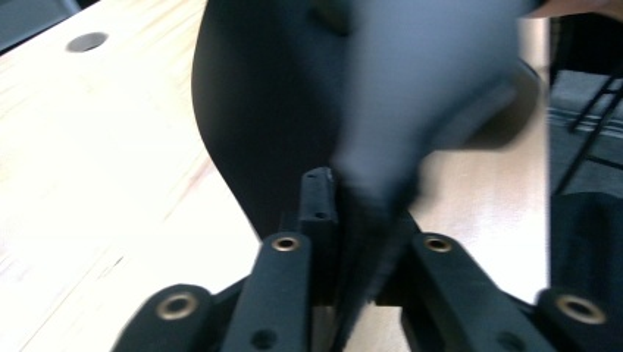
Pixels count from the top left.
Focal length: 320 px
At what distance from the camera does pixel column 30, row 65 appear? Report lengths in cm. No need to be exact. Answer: 37 cm.
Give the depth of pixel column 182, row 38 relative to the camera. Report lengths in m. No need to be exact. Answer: 0.38 m.
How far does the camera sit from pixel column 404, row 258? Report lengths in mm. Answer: 74 mm.
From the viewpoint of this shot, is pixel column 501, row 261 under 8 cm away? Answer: No.
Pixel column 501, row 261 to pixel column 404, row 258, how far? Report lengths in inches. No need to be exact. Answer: 6 in.
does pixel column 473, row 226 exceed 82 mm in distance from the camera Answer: Yes.
